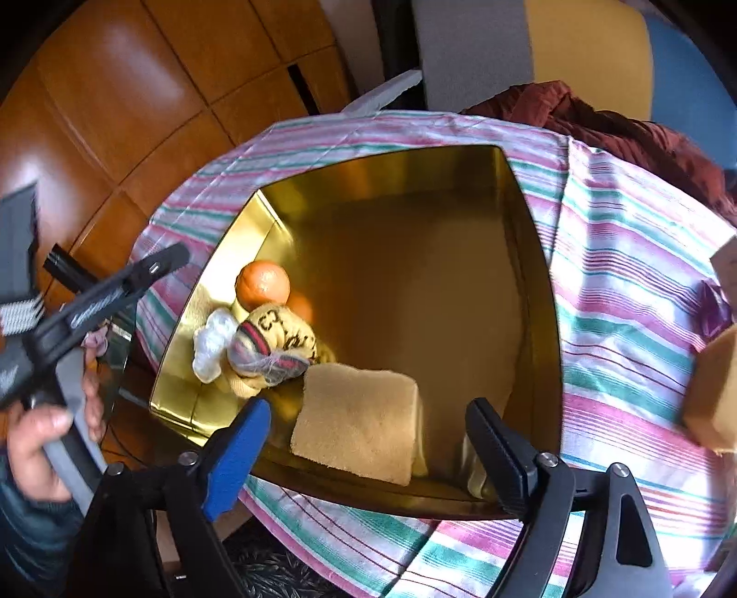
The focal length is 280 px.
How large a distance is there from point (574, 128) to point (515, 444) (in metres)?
0.53

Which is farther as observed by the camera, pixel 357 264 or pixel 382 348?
pixel 357 264

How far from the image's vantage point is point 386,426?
0.13m

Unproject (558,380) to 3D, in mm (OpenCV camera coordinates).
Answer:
(86, 26, 104)

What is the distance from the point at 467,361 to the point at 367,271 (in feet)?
0.38

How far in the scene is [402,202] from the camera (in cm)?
27.3

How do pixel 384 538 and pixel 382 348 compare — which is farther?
pixel 382 348

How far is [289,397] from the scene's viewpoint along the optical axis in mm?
203

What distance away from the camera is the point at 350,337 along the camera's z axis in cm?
21.3

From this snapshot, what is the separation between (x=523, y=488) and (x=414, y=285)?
17.4 cm

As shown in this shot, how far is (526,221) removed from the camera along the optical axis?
0.16m

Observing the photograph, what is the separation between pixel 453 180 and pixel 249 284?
211 mm

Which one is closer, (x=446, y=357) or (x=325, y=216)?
(x=446, y=357)

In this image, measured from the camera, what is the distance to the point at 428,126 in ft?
1.15

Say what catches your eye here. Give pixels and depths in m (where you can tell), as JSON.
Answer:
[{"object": "rolled yellow patterned cloth", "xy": [272, 350], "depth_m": 0.172}, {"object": "white plastic wad", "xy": [211, 343], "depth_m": 0.211}, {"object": "tan sponge", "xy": [357, 426], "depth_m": 0.131}, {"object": "shiny gold box", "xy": [535, 258], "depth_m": 0.152}, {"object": "striped cloth", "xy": [622, 285]}]

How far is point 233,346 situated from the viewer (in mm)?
166

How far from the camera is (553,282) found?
0.586 ft

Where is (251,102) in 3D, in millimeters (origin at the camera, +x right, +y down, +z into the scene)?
(-414, -787, 723)
